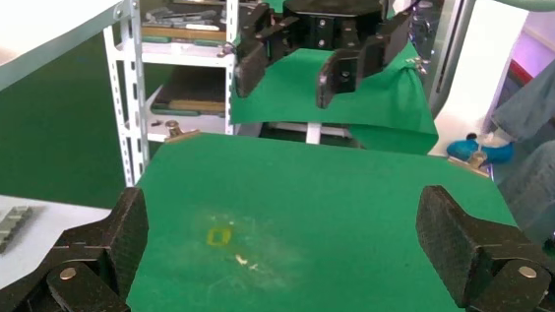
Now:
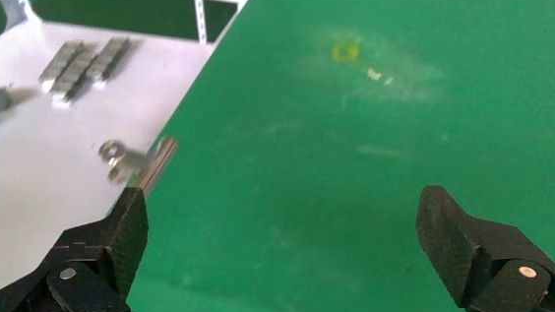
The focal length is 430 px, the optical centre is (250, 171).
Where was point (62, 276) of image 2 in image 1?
on the gripper
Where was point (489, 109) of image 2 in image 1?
[338, 294]
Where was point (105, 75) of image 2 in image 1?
[0, 250]
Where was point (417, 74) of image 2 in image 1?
[280, 258]
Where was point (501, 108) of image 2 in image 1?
[349, 292]
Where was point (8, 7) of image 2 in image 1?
out of view
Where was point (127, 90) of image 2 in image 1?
[20, 265]
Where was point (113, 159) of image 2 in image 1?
out of view
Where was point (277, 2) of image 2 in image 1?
[165, 183]
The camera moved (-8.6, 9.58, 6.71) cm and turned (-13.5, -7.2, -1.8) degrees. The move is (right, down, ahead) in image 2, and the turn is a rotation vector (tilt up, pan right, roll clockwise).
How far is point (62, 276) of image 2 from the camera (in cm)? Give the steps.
Match in image 1: it moves with the camera, so can't triangulate
Depth: about 10.5 cm
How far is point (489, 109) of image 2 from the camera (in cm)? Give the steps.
Match in image 1: (338, 294)
Lens distortion: small
With the camera's turn undone = (338, 294) rotated by (13.5, 7.2, 1.8) degrees = (389, 195)
Parallax in x = 389 - 489 = -100 px
Pixels from centre = 389 - 250 = 139 px
Depth = (focal length * move right - pixels from centre * move ahead) / parallax = (430 * (-8.6) - 139 * 6.71) / (-100) = (-3698 - 932.69) / (-100) = -4630.69 / (-100) = 46.3 cm
